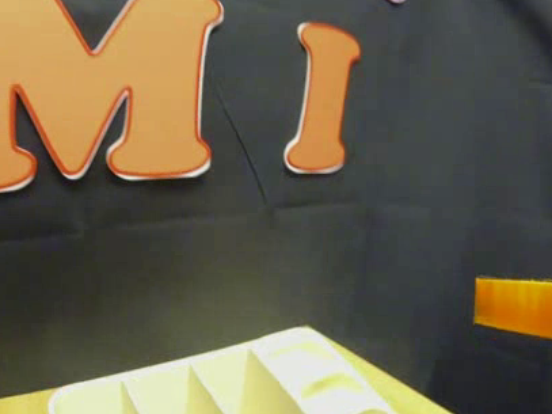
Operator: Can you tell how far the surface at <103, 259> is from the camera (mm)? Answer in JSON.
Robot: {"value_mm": 563}
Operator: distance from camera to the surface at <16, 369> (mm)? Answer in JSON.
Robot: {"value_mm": 526}
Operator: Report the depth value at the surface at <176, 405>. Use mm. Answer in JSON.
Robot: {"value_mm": 464}
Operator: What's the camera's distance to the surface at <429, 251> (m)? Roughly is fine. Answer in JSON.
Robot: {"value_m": 0.87}
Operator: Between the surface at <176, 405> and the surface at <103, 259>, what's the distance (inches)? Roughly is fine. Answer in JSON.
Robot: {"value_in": 10}
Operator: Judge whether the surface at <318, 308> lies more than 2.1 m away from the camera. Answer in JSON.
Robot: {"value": false}
